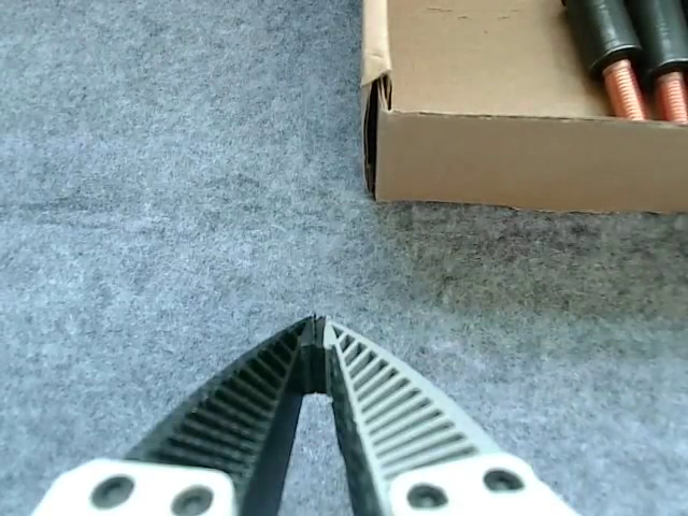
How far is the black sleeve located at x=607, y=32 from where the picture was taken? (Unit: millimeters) approx. 171 mm
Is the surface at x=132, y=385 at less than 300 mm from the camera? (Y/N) Y
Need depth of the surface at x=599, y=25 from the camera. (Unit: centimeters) approx. 17.4 cm
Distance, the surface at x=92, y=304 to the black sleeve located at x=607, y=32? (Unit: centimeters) approx. 20.2 cm
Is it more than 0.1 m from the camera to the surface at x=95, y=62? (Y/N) Y
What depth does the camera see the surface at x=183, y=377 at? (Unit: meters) approx. 0.154 m
